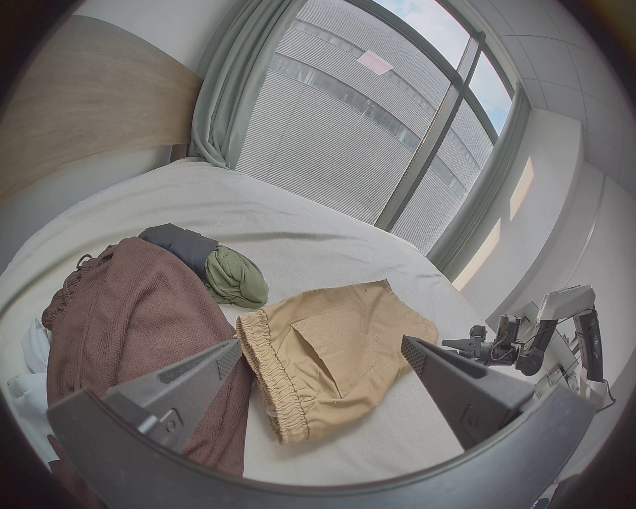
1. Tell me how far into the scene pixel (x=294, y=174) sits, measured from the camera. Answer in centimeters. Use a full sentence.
Judging by eye, pixel (x=294, y=174) is 113.6 cm from the camera.
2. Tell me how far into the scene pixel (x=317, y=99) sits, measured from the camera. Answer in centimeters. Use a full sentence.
Judging by eye, pixel (x=317, y=99) is 87.8 cm from the camera.
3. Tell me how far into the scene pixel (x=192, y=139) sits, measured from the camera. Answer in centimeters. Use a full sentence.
Judging by eye, pixel (x=192, y=139) is 71.6 cm from the camera.
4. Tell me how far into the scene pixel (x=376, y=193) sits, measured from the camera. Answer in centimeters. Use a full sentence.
Judging by eye, pixel (x=376, y=193) is 136.2 cm from the camera.
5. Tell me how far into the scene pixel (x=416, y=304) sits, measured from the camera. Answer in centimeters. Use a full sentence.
Judging by eye, pixel (x=416, y=304) is 54.4 cm from the camera.
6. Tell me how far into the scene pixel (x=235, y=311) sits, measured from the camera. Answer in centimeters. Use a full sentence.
Judging by eye, pixel (x=235, y=311) is 26.0 cm from the camera.
